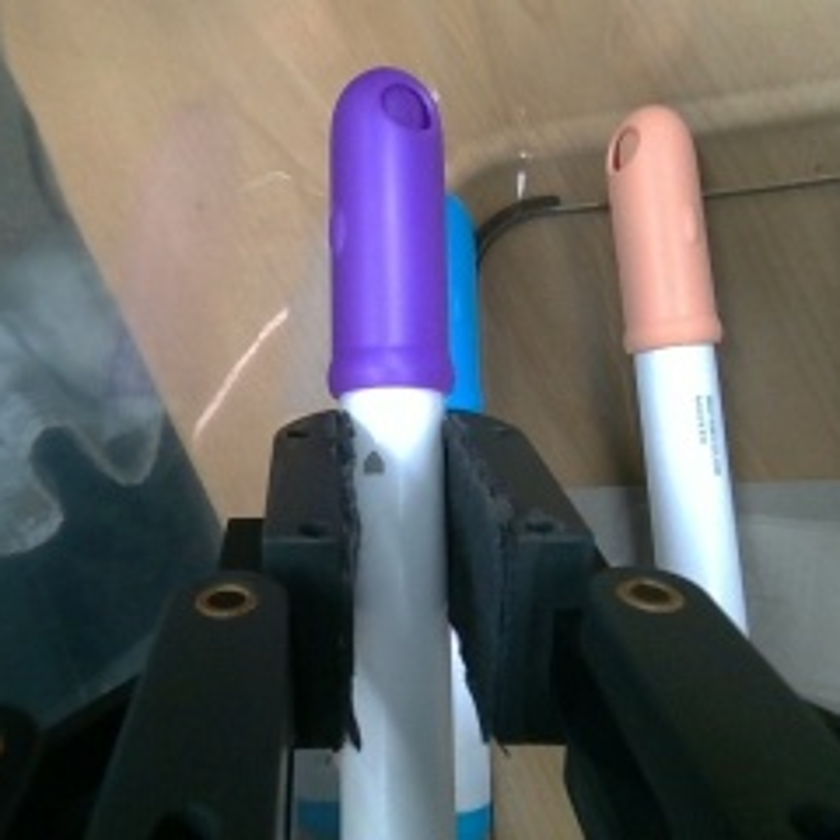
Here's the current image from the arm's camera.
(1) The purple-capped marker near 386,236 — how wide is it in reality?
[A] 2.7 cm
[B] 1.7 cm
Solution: [B]
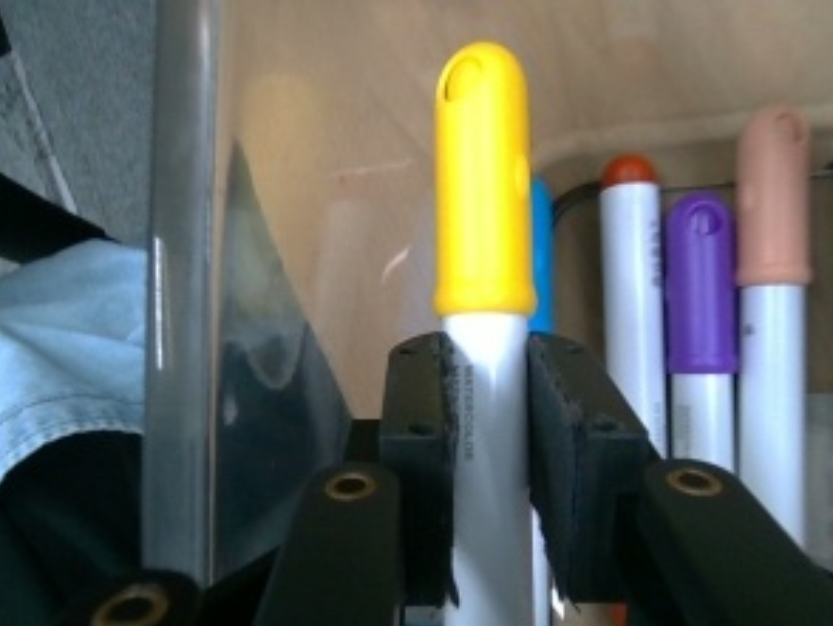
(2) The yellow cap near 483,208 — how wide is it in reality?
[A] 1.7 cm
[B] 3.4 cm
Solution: [A]
